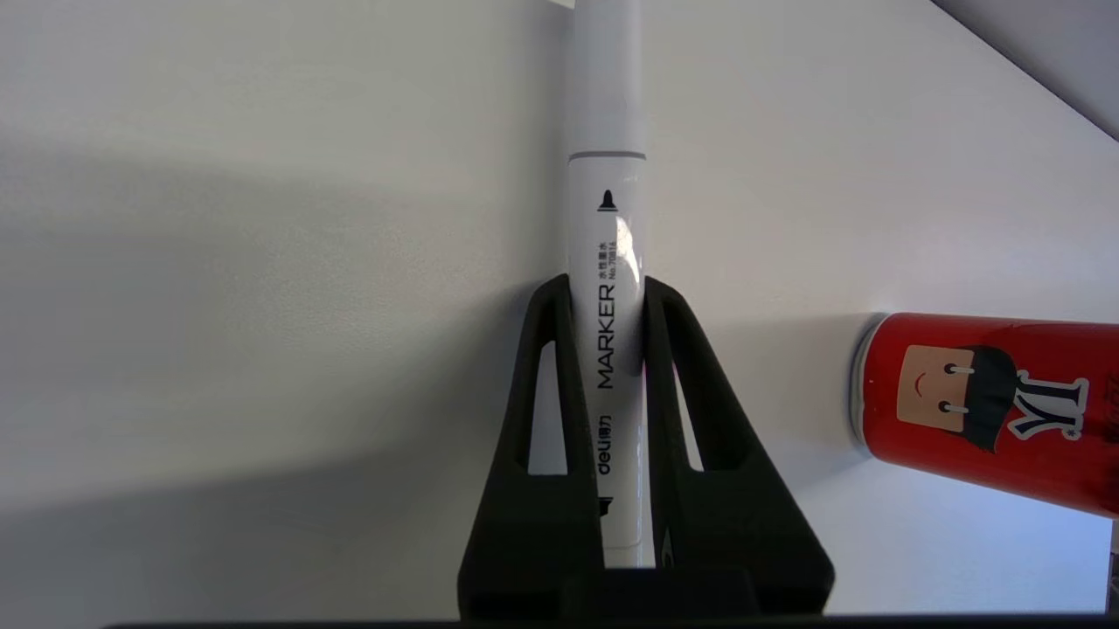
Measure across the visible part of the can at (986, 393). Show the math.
True span ≈ 5.2 cm
Opposite edges: (982, 484), (991, 318)
Span in the image = √((991 - 982)² + (484 - 318)²) = 166 px
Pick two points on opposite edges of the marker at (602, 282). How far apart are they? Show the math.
True span ≈ 1.5 cm
Opposite edges: (570, 282), (644, 282)
Span in the image = 644 - 570 = 74 px
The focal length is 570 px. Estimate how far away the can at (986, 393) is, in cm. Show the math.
Distance from the camera = focal length × true span / span in the image = 570 × 5.2 / 166 = 17.9 cm
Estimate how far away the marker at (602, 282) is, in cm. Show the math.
Distance from the camera = focal length × true span / span in the image = 570 × 1.5 / 74 = 11.6 cm
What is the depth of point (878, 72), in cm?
22.6
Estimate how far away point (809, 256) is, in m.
0.20
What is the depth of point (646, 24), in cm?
15.2
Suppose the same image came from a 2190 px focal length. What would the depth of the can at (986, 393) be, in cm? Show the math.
Distance from the camera = focal length × true span / span in the image = 2190 × 5.2 / 166 = 68.6 cm
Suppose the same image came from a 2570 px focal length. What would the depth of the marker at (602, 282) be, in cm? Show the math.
Distance from the camera = focal length × true span / span in the image = 2570 × 1.5 / 74 = 52.1 cm
